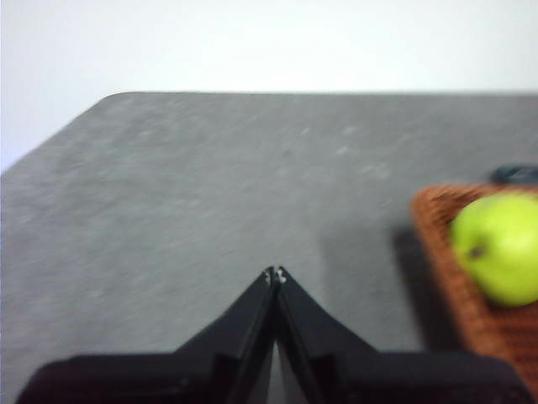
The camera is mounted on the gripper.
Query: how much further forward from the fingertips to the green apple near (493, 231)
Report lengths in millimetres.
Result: 102 millimetres
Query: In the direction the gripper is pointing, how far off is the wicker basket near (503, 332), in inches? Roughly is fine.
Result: 3 inches
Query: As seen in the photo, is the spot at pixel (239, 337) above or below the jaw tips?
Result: below
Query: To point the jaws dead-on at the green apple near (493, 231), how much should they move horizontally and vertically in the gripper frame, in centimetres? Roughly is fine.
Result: right by 14 centimetres, down by 3 centimetres
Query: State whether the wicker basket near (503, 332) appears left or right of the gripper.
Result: right
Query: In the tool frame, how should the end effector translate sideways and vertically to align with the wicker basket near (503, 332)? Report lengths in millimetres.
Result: right by 147 millimetres, down by 93 millimetres
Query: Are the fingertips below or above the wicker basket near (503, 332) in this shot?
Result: above
